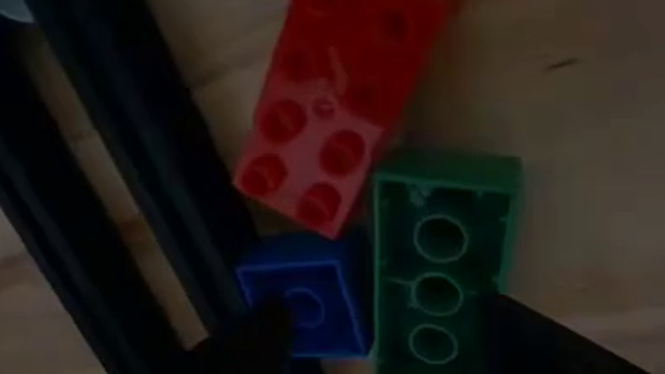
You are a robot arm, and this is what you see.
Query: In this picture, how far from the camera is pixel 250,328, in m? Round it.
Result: 0.08 metres
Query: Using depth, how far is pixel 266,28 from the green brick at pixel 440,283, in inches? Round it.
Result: 3 inches
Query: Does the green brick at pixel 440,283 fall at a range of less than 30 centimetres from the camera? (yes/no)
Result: yes
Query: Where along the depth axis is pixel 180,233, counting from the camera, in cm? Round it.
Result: 16 centimetres
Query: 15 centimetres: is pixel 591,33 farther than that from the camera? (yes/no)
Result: no
